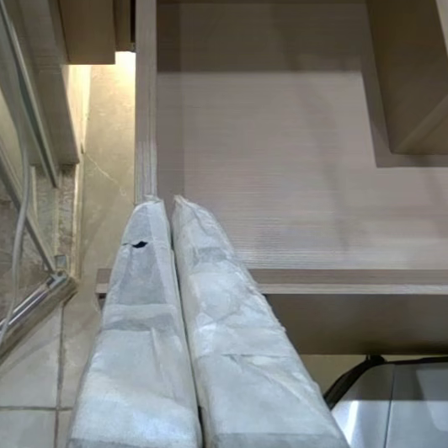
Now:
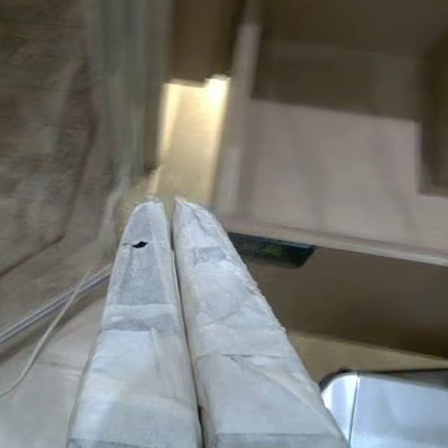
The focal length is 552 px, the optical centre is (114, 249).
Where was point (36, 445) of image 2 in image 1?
out of view
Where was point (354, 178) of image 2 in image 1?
[300, 152]
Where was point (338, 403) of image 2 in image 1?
hidden
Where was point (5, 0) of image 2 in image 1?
out of view
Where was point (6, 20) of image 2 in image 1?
out of view
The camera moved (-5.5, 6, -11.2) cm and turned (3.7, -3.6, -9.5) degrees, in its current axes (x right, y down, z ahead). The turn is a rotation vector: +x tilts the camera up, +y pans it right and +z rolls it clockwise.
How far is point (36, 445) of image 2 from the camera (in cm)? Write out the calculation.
Match in image 1: out of view, so can't triangulate
Estimated depth ≈ 79.9 cm
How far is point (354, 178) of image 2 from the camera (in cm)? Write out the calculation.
Match in image 1: (300, 152)
Lens distortion: small
Corrected for the turn = (300, 152) rotated by (-3.7, 3.6, 9.5) degrees = (349, 222)
Disparity in y = 222 - 178 = 44 px
Pixels from centre = 222 - 249 = -27 px
Depth = (focal length · move down - pixels from centre · move ahead) / disparity = (552 · 6 - (-27) · (-11.2)) / 44 = (3312 - 302.4) / 44 = 3009.6 / 44 = 68.4 cm
